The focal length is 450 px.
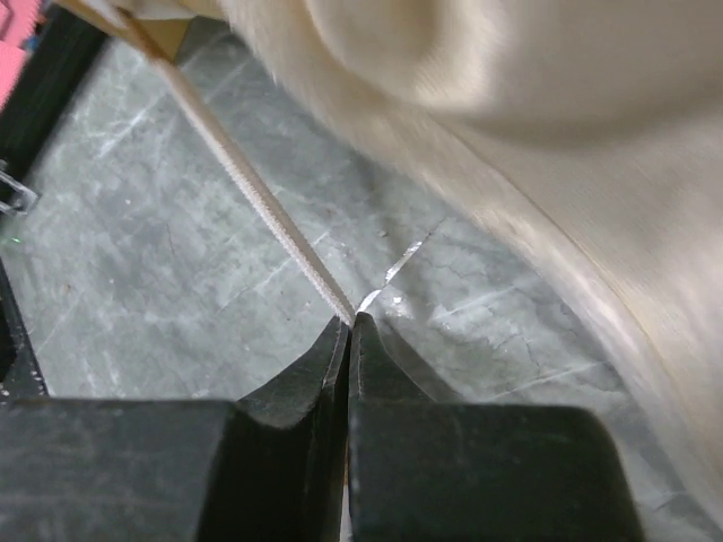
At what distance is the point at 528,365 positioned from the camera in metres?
0.13

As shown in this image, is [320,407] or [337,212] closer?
[320,407]

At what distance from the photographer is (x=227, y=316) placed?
194mm

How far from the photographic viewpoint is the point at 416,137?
0.15 m

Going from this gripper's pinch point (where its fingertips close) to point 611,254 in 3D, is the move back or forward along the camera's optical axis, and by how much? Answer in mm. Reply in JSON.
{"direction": "back", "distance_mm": 28}

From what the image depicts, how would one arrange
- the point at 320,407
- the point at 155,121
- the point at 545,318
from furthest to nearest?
the point at 155,121, the point at 545,318, the point at 320,407

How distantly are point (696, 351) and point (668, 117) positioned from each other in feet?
0.20

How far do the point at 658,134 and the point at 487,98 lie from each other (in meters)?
0.05

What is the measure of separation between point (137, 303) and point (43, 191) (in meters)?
0.14

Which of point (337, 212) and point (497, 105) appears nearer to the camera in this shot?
point (497, 105)

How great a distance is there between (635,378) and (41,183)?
35.3 cm

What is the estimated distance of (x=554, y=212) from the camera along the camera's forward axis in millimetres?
130

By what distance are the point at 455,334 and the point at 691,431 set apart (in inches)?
2.58

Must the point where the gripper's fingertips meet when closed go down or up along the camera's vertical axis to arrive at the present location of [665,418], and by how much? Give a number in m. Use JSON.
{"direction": "down", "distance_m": 0.020}

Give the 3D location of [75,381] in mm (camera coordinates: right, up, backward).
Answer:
(-164, -62, -243)

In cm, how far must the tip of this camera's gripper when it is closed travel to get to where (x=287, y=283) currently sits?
4.4

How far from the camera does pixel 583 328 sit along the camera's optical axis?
12.6 cm

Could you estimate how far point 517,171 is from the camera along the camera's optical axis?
5.40 inches

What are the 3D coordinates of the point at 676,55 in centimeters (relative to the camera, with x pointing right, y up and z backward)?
(8.0, 5.6, -11.5)

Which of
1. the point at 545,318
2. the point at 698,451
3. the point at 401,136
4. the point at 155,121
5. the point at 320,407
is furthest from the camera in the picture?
the point at 155,121

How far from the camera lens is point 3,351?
0.903 feet

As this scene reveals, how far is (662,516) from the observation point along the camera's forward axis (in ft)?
0.36

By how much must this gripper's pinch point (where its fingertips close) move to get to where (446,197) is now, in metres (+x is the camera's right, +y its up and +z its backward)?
(0.031, 0.043, -0.001)

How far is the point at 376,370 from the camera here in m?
0.09

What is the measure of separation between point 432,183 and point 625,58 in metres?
0.07

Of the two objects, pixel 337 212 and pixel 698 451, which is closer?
pixel 698 451

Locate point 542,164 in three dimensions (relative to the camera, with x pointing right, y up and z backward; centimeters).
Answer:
(5.2, 3.2, -13.4)
